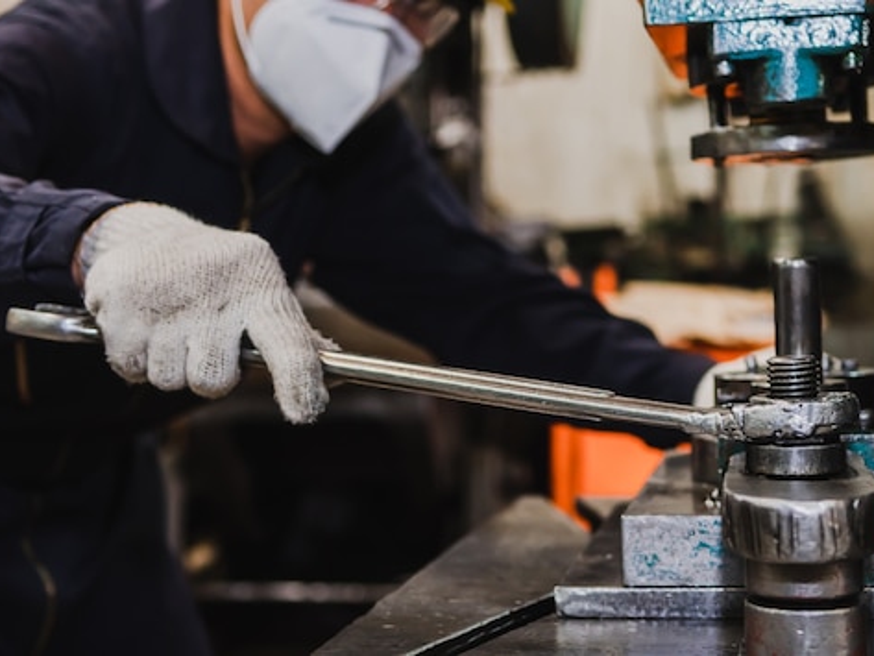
Query: What depth does the camera see the spot at (95,374) at? In centimeters, please. Answer in a sentence.
Result: From the viewpoint of this photo, the spot at (95,374) is 163 cm away.
Query: The long metal wrench vs the spot at (126,562): is the first one farther from the camera?
Result: no
Query: I need to know which is nearer the camera, the spot at (78,400) or the white knitted glove seen at (196,307). Answer in a sentence.
Result: The spot at (78,400) and the white knitted glove seen at (196,307) differ in depth, and the closer of them is the white knitted glove seen at (196,307).
Query: camera to the spot at (509,329) distance pls
In centimeters, please. Answer in a sentence.
Result: The z-distance from the camera to the spot at (509,329) is 180 cm.
Query: How much is the distance from the white knitted glove seen at (196,307) to the long metal wrench seen at (433,377)? In centimeters, please. Answer in a sentence.
Result: The distance separating the white knitted glove seen at (196,307) and the long metal wrench seen at (433,377) is roughly 17 cm.
